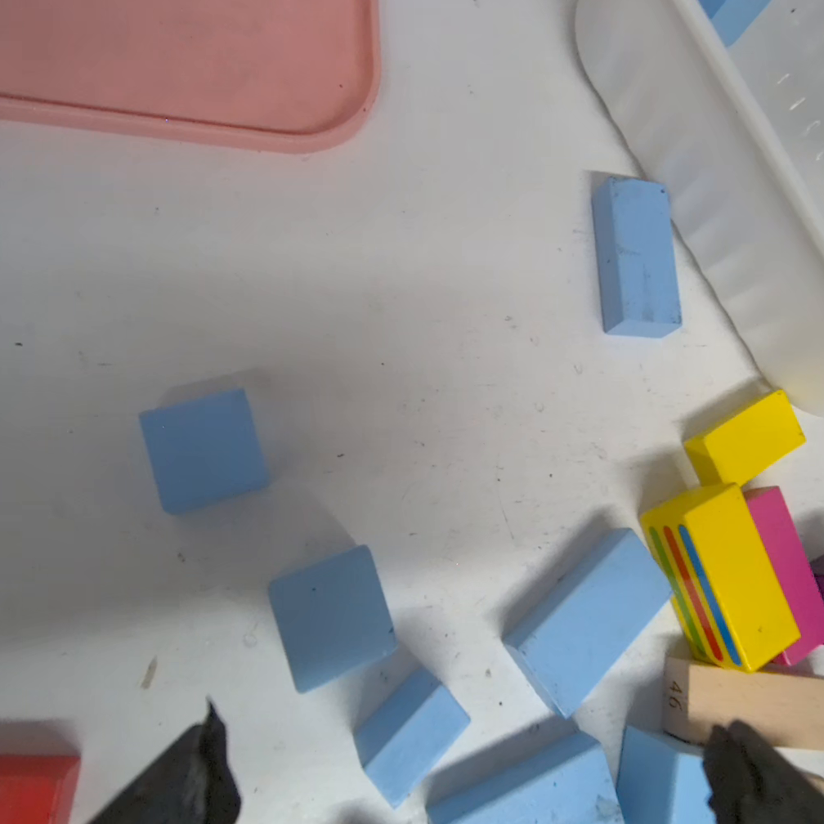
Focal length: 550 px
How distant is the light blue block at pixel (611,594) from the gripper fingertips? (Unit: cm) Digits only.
11
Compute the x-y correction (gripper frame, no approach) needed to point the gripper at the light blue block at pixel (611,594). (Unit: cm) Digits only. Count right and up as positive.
5, -5
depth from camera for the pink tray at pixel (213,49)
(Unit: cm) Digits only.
20
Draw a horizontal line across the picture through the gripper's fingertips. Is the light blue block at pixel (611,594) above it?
yes
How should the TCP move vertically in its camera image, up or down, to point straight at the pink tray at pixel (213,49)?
up
